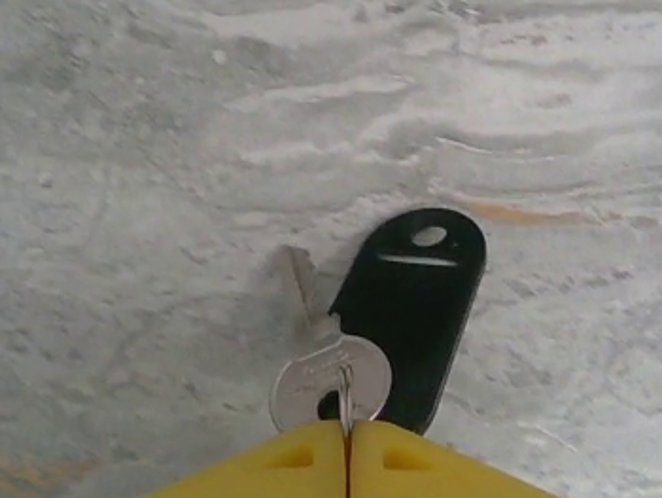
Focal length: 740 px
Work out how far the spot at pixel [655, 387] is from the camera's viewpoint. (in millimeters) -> Roughly 135 millimetres.
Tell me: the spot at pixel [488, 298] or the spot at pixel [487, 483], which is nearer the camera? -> The spot at pixel [487, 483].
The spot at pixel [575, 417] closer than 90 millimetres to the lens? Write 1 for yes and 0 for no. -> 0
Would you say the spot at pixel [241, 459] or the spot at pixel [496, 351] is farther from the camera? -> The farther one is the spot at pixel [496, 351].
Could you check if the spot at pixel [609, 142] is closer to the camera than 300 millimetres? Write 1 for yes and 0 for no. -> 1
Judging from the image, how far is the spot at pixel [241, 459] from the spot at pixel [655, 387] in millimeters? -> Around 86 millimetres.
